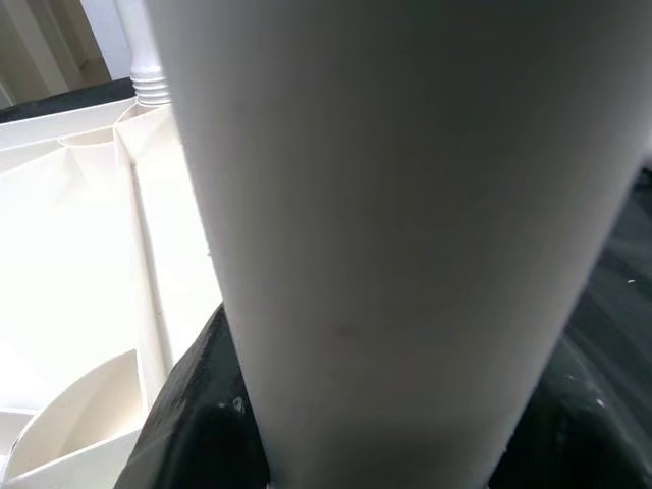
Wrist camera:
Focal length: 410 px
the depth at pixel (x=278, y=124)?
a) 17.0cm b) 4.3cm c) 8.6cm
b) 4.3cm
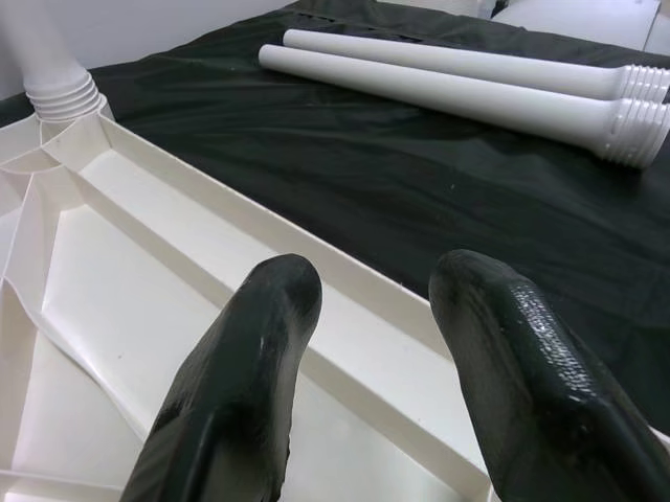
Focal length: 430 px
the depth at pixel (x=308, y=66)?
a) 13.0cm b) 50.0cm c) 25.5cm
b) 50.0cm
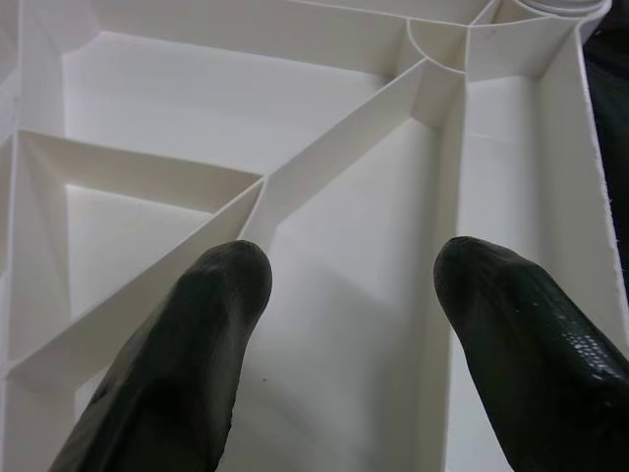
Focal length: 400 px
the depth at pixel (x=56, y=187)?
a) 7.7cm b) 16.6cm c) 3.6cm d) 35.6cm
b) 16.6cm
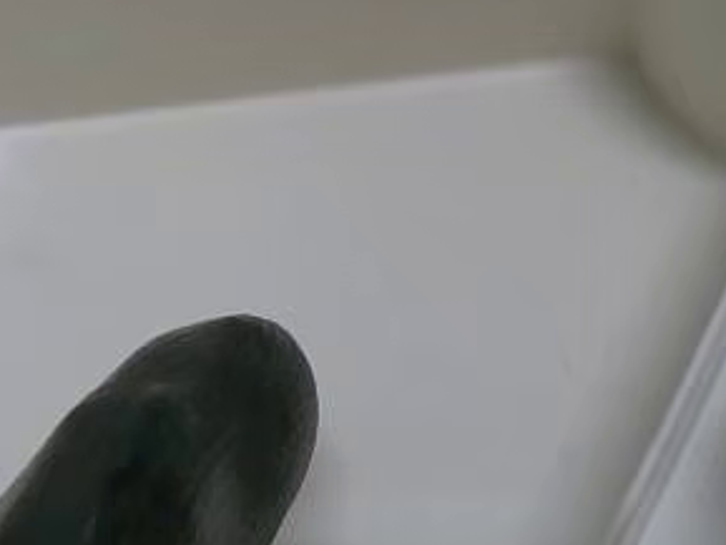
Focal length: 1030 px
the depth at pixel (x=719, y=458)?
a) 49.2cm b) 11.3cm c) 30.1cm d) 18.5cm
b) 11.3cm
